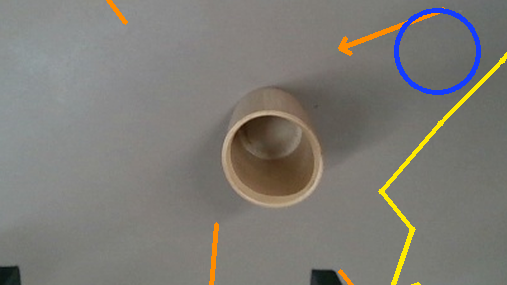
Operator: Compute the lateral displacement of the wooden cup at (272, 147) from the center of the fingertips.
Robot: right 86 mm
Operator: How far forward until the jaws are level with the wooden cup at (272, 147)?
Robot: around 352 mm
